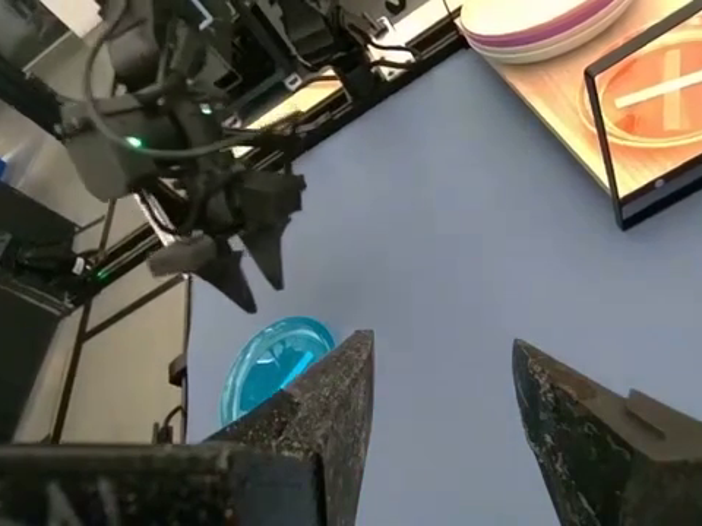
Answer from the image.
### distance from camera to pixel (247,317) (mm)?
609 millimeters

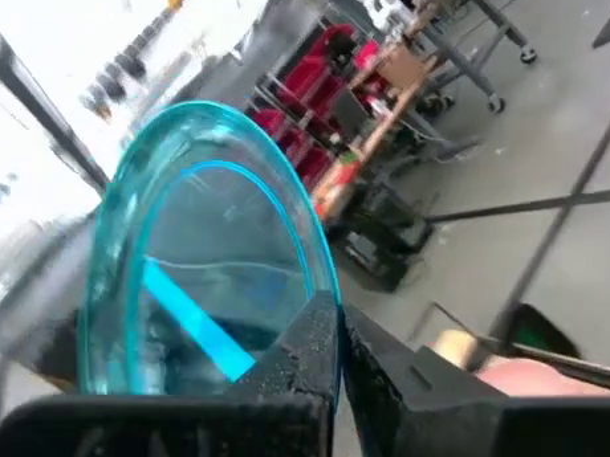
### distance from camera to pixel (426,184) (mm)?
3497 millimeters

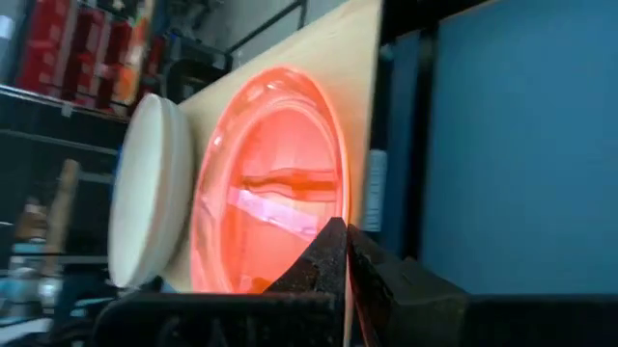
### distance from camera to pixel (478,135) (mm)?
139 millimeters

